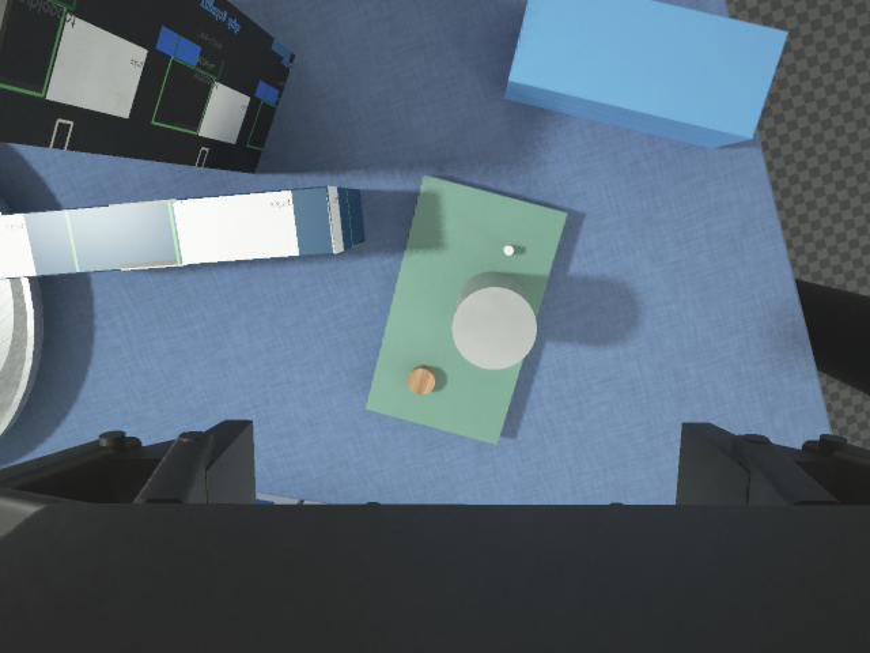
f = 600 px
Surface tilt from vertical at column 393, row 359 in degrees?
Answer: 90°
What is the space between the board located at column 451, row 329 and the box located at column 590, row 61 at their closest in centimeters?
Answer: 5.5 centimetres
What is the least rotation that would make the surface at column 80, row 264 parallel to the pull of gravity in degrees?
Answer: 89°
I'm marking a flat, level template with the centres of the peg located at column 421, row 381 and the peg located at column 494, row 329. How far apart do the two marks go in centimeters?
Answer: 6.3 centimetres
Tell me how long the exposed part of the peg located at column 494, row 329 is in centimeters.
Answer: 6.9 centimetres
